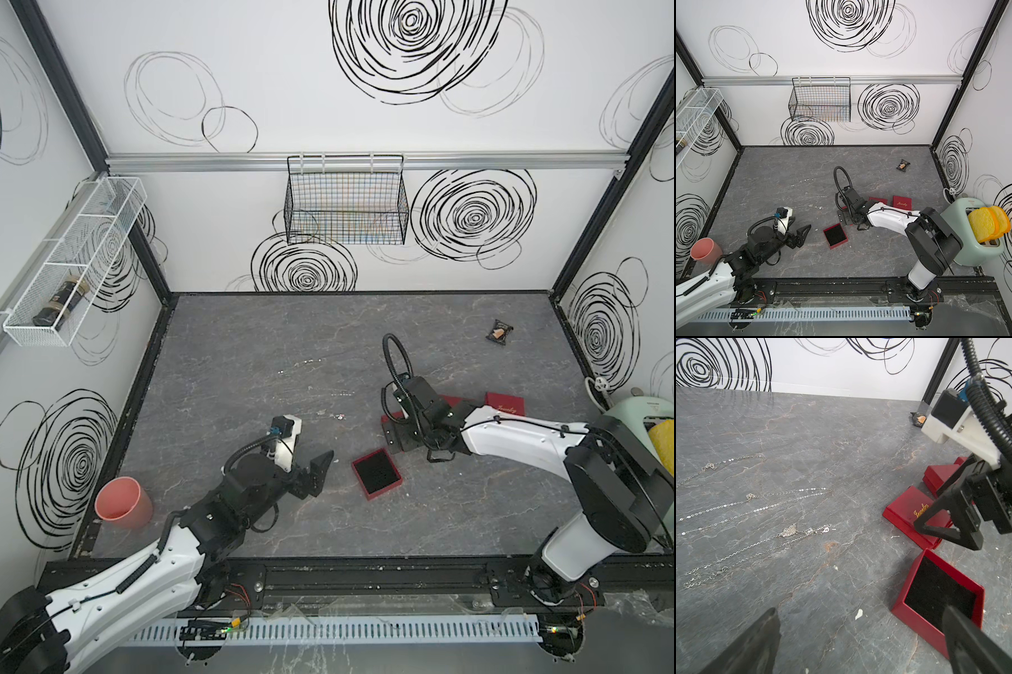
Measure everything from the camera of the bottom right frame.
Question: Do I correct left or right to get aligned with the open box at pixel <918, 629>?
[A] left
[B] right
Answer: B

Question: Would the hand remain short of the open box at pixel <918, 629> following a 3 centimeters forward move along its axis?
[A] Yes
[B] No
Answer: A

